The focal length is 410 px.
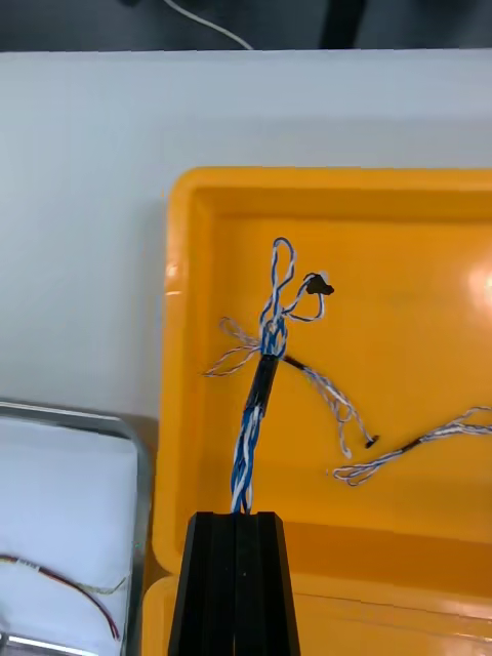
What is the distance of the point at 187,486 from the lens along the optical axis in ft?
1.07

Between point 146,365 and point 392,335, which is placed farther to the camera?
point 146,365

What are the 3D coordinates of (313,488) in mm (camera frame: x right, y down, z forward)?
(66, 140, 351)

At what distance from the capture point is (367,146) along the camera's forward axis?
34.3 cm

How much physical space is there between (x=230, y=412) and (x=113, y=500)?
14.0 cm

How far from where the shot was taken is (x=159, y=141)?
36.7cm

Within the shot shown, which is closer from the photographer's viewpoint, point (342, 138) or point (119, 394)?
point (342, 138)

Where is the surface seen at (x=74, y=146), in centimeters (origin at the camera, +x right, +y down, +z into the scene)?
(-15.3, -17.1, 37.8)

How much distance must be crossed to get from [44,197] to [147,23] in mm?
847

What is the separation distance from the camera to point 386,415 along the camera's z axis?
0.34m

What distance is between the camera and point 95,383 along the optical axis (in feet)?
1.24

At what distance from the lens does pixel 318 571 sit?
294mm

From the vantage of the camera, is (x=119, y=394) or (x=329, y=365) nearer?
(x=329, y=365)

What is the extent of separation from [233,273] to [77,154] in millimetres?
187

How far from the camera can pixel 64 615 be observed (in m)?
0.38

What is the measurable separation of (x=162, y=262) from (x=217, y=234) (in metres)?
0.06

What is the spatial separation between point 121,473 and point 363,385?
0.764 ft

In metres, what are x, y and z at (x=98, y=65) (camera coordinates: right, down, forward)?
(-0.129, -0.246, 0.374)

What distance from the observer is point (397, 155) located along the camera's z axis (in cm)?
34.0

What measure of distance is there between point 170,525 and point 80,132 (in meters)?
0.35

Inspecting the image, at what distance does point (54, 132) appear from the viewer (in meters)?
0.38
